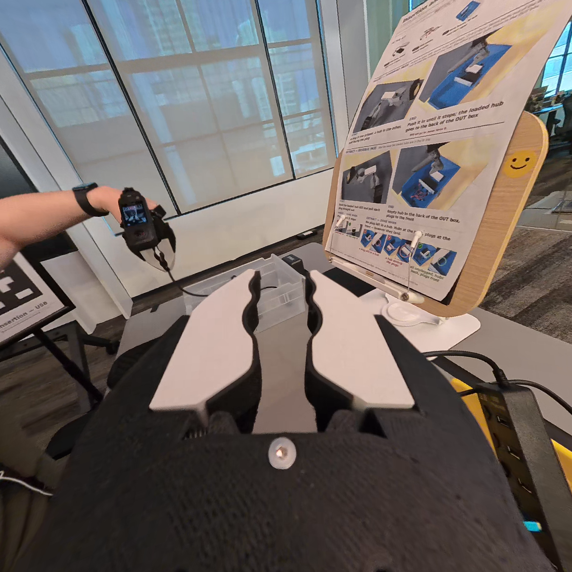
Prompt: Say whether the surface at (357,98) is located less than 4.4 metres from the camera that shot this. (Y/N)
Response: Y

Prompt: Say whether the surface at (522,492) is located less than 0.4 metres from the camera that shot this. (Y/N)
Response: Y

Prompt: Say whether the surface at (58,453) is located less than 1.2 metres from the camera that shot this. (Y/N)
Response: Y

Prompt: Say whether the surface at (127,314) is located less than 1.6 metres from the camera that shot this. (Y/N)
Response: N

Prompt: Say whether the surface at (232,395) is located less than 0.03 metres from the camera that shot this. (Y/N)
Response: N

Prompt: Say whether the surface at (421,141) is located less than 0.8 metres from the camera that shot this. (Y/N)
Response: Y

